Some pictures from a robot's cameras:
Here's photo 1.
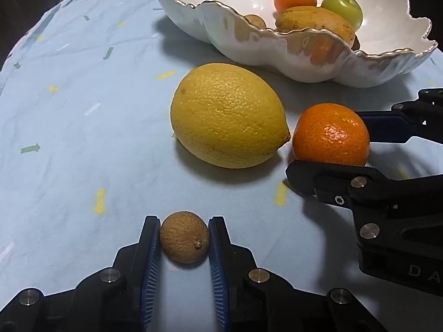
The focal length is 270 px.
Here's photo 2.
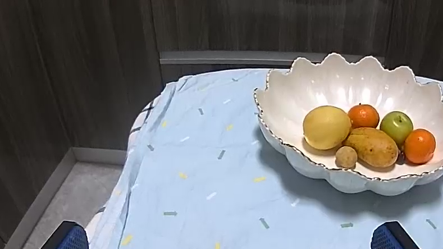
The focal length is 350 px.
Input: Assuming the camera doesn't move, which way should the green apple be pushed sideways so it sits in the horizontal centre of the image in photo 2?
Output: left
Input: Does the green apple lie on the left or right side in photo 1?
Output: right
